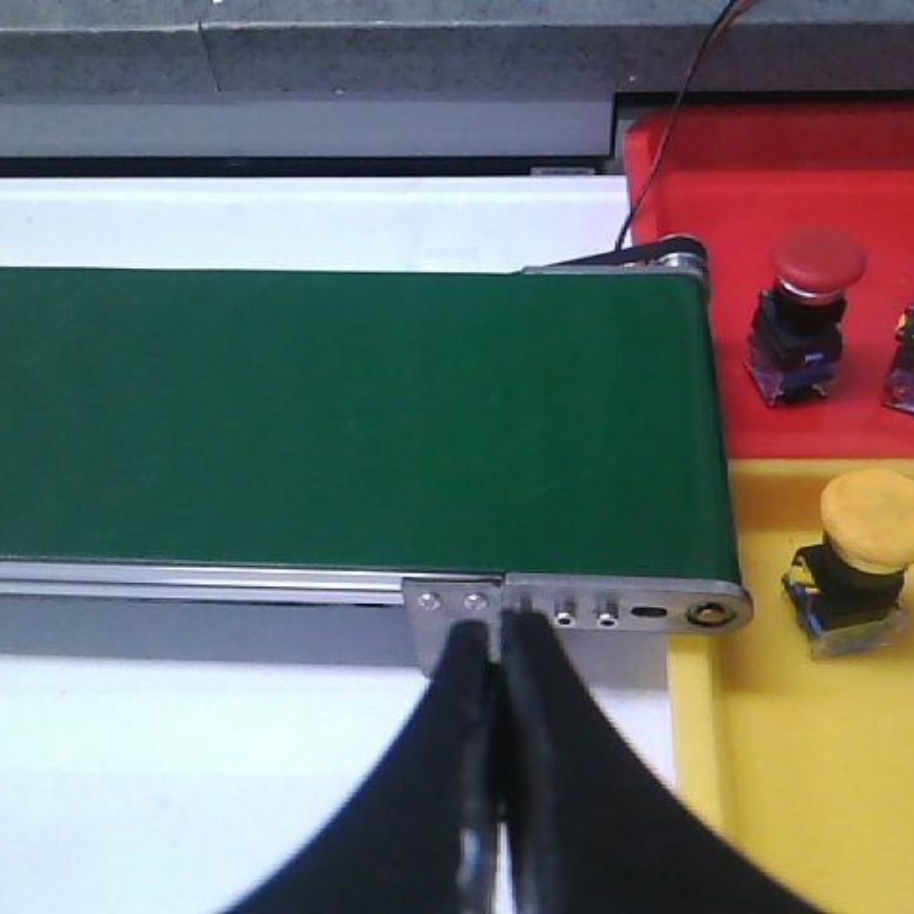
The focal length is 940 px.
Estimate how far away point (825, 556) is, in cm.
32.6
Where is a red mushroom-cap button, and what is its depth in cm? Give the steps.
Location: (815, 258)
Endpoints: (772, 260), (865, 260)
Size in the image = 865 − 772 = 93 px
Real size ≈ 3.6 cm
Distance from the camera = focal length × real size ÷ size in the image = 940 × 3.6 ÷ 93 = 36.4 cm
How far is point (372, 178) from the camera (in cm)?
57.2
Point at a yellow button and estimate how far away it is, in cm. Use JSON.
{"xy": [880, 515], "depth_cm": 30.4}
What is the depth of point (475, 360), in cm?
36.9
